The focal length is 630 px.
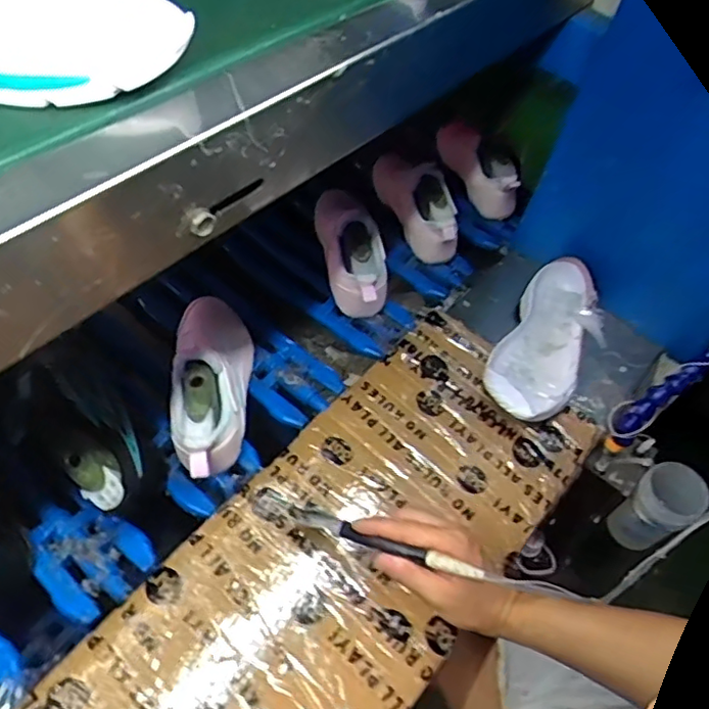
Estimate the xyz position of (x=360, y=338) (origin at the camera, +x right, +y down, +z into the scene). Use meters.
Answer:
(0.007, -0.020, 0.800)

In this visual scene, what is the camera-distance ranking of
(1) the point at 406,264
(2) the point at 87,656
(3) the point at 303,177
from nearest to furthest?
(3) the point at 303,177
(2) the point at 87,656
(1) the point at 406,264

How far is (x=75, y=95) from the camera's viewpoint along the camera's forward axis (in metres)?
0.333

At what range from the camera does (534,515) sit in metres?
0.643

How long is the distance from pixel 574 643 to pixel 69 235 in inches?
18.89

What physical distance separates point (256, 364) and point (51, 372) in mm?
220

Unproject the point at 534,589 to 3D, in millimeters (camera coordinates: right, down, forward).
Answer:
(152, 198, 527)

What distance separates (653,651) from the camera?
19.31 inches

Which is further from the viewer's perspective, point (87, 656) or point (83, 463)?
point (83, 463)

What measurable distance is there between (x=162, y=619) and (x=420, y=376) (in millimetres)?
362

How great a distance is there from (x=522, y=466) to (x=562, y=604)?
17.6cm

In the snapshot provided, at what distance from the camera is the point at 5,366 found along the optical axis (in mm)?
326

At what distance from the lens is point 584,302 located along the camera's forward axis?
0.784 m

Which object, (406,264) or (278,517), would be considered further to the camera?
(406,264)

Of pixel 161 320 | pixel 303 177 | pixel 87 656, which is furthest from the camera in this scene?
pixel 161 320

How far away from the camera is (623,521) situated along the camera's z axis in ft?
2.559

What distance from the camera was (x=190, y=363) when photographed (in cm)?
61.7

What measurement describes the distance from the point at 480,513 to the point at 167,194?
44.6cm

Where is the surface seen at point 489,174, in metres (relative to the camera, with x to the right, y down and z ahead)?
(0.202, -0.269, 0.932)

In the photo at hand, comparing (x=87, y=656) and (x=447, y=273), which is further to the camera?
(x=447, y=273)

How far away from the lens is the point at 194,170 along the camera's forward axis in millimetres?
346

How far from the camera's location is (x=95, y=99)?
1.101ft

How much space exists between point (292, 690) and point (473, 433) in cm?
31.2
